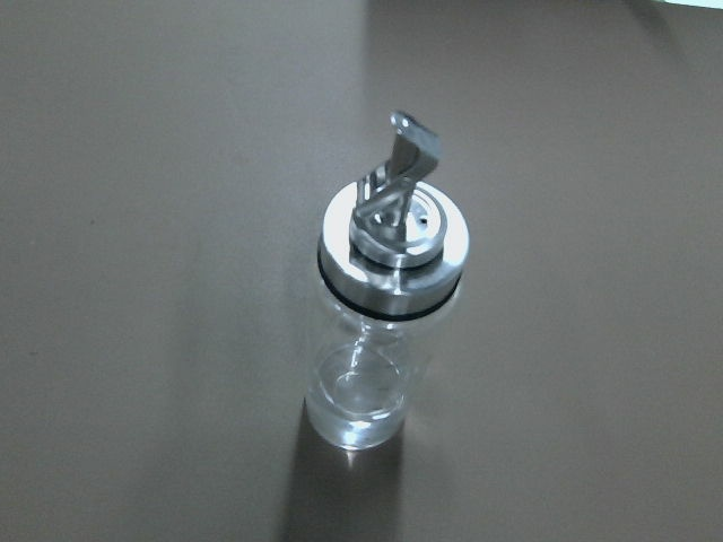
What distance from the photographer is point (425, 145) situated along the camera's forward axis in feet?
0.46

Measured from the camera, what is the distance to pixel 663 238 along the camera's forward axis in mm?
405

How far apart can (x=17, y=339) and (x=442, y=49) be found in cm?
42.0

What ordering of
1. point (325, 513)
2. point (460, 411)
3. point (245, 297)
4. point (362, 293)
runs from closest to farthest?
1. point (362, 293)
2. point (325, 513)
3. point (460, 411)
4. point (245, 297)

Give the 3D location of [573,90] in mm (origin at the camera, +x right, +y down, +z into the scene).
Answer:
(197, -167, 488)

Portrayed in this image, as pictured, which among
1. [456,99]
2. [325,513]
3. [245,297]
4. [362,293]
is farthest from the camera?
[456,99]

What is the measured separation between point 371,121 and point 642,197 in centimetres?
23.0

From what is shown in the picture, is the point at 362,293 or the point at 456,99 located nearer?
the point at 362,293

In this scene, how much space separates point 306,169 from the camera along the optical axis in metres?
0.40

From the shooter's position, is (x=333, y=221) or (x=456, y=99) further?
(x=456, y=99)

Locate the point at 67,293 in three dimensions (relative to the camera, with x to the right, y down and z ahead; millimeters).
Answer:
(-182, 15, 322)

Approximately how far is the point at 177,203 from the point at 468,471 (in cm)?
25.9

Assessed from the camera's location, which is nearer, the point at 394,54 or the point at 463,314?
the point at 463,314

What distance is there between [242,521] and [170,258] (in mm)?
170

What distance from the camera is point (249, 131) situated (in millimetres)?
412

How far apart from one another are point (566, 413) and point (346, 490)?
0.14m

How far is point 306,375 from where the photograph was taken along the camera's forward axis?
31.3 centimetres

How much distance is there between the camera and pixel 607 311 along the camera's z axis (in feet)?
1.19

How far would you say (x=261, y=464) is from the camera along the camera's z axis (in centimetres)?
28.3

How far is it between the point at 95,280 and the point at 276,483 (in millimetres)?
170

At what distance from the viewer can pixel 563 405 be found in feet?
1.06

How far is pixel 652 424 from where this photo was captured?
1.059 ft

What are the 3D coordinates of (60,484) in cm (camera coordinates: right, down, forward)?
(-15.5, 11.0, 26.6)
